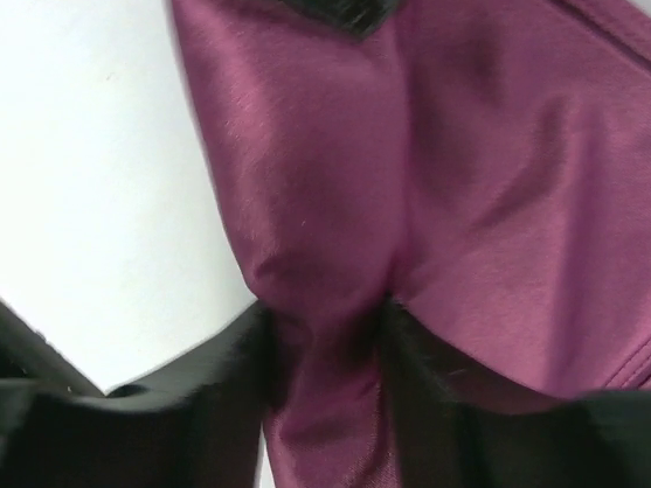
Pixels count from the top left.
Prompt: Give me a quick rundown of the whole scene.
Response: A close-up view shows a piece of cloth with folds and stitched seams, lying over a plain white surface. Dark, blurry gripper fingers come in along the bottom edge with the cloth bunched between them. Another black item is partly visible at the top edge.

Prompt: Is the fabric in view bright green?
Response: No, it's maroon.

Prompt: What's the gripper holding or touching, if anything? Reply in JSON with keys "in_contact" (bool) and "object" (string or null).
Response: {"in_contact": true, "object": "maroon fabric"}

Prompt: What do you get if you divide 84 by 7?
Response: 84 divided by 7 is 12.

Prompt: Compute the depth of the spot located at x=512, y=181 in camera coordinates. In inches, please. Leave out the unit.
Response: 5.6

